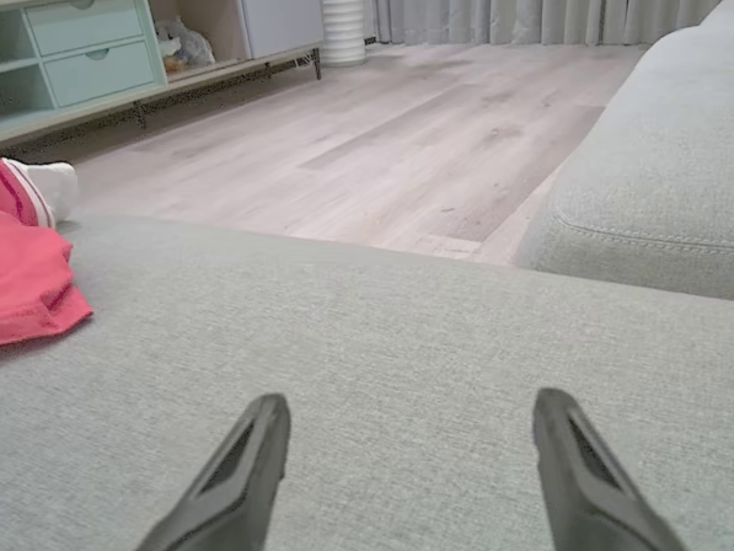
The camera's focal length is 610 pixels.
Question: Tell me by how much the spot at (x=454, y=151) is farther from the camera than the spot at (x=339, y=518). (in meters)
Answer: That's about 1.7 metres.

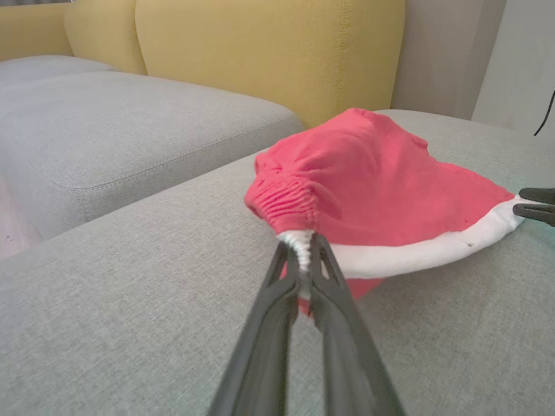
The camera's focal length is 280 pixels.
Question: Tell me by how much the spot at (x=181, y=63) is farther from the camera than the spot at (x=204, y=213). (in meters)
Answer: That's about 0.9 metres.

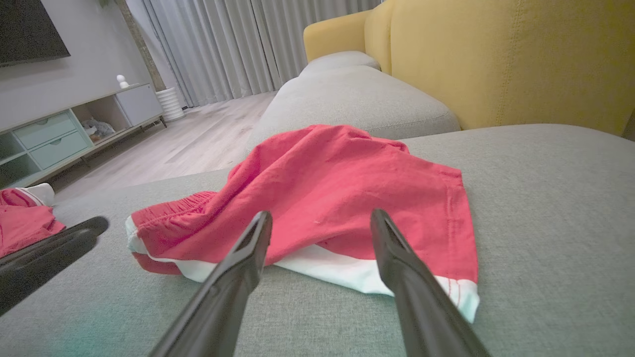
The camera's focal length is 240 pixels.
Question: Tell me by how much the spot at (x=80, y=151) is farther from the camera than the spot at (x=497, y=85). (in meters)
Answer: That's about 1.4 metres.

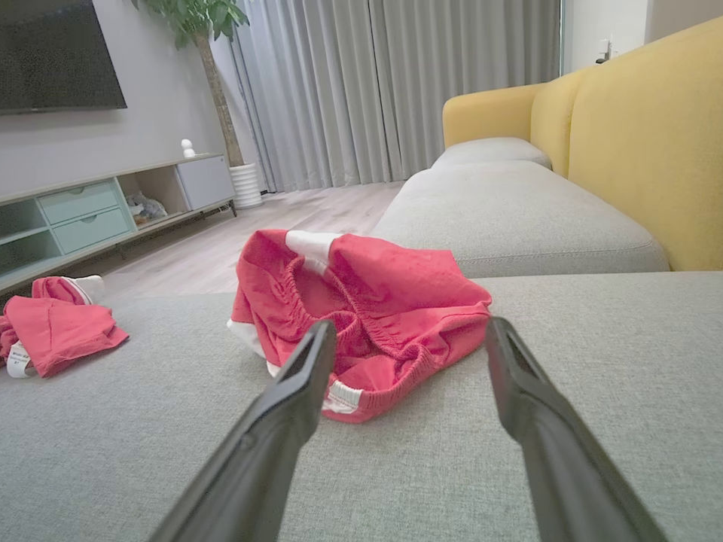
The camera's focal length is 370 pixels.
Question: Tell me by how much the spot at (x=441, y=32) is farther from the camera than the spot at (x=117, y=22). (in meters)
Answer: That's about 0.5 metres.

